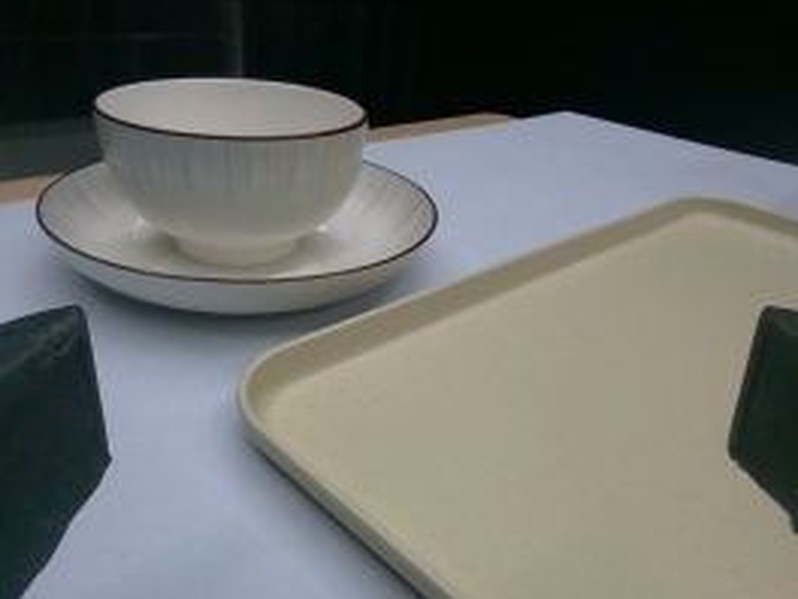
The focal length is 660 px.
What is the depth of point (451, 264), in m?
0.337
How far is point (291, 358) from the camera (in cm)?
23.1
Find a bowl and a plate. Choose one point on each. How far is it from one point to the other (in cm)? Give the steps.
Bowl: at (231, 149), depth ≈ 24.0 cm
Plate: at (167, 285), depth ≈ 23.9 cm
Offset across the image ≈ 5.5 cm
Depth offset = 24.0 - 23.9 = 0.1 cm
Straight-line distance = sqrt(offset across the image^2 + depth offset^2) = sqrt(5.5^2 + 0.1^2) = 5.5 cm
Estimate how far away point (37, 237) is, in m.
0.330
